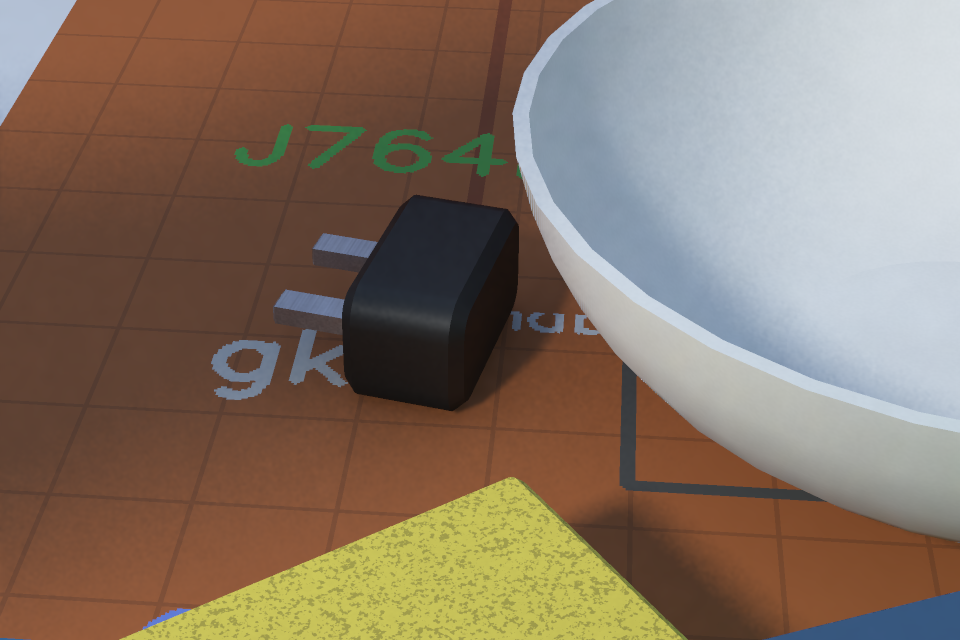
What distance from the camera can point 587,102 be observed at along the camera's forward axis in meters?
0.371

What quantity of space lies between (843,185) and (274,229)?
0.127 m

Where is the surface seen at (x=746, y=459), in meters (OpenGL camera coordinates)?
(0.044, -0.023, -0.305)

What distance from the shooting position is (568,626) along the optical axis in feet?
0.871

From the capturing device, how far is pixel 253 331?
1.239ft

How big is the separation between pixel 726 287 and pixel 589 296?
3.28 inches

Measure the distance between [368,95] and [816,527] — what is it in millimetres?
186

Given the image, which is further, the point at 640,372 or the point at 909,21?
the point at 909,21

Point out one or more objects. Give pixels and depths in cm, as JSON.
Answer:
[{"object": "charger", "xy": [417, 300], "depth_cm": 34.3}]

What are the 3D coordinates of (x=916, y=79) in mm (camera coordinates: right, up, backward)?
(99, 54, -413)

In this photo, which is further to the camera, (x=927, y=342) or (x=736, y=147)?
(x=736, y=147)

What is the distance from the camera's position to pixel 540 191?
0.314 m

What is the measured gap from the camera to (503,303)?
371 mm

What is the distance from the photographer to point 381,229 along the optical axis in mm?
411

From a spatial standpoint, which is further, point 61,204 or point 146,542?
point 61,204

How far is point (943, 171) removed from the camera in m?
0.409

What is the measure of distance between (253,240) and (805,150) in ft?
0.408

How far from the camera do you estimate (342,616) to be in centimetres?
26.7
